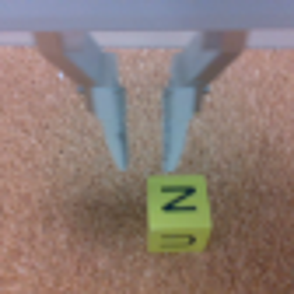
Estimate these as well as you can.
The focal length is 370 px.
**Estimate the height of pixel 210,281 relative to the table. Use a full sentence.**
Measured up from the table, pixel 210,281 is at 0.000 m.

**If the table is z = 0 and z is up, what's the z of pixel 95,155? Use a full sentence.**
Pixel 95,155 is 0.000 m above the table.

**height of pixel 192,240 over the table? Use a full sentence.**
Pixel 192,240 is 0.017 m above the table.

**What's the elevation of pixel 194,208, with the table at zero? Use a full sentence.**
Relative to the table, the height of pixel 194,208 is 0.033 m.

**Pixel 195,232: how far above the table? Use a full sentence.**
Relative to the table, the height of pixel 195,232 is 0.027 m.

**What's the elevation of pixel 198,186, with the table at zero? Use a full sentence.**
Measured up from the table, pixel 198,186 is at 0.033 m.

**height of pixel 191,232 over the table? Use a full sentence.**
Pixel 191,232 is 0.027 m above the table.

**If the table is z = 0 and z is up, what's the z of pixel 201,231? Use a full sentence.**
Pixel 201,231 is 0.028 m above the table.

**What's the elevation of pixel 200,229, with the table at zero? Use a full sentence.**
Pixel 200,229 is 0.031 m above the table.

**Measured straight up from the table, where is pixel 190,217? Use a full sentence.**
Measured up from the table, pixel 190,217 is at 0.033 m.

